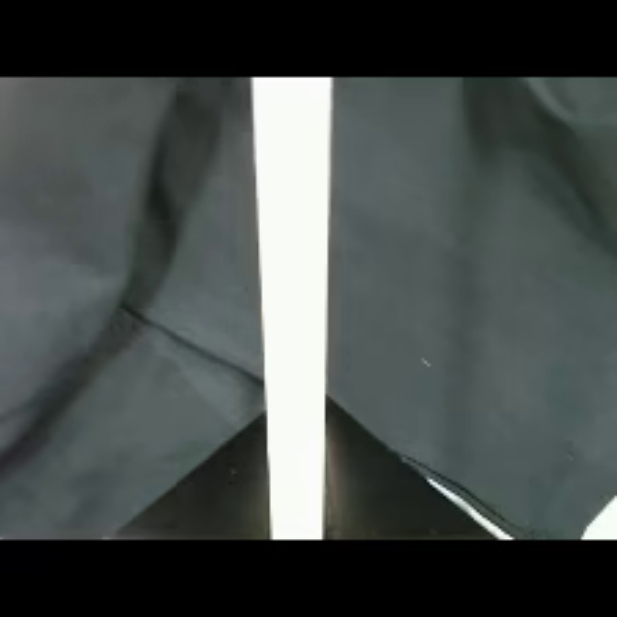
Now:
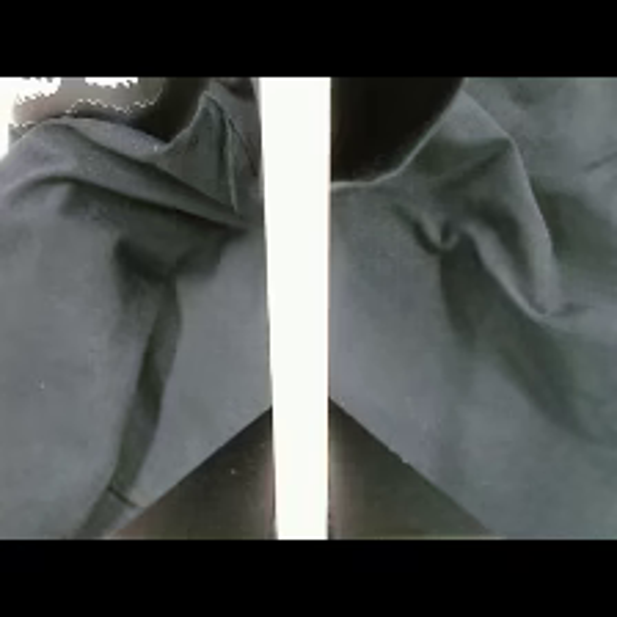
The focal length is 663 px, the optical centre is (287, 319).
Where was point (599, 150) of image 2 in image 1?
out of view
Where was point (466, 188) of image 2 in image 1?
out of view
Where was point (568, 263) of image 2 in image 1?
out of view
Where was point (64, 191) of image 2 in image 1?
out of view
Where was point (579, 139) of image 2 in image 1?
out of view
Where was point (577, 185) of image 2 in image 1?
out of view
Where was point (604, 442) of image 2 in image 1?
out of view
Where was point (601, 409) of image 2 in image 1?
out of view
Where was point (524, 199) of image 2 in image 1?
out of view
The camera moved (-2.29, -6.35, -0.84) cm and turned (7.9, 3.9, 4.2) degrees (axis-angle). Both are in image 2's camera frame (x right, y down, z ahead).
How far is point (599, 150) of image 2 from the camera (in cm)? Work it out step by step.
In image 1: out of view, so can't triangulate
Estimated depth ≈ 33.1 cm
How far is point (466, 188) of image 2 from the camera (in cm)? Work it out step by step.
In image 1: out of view, so can't triangulate
Estimated depth ≈ 32.1 cm
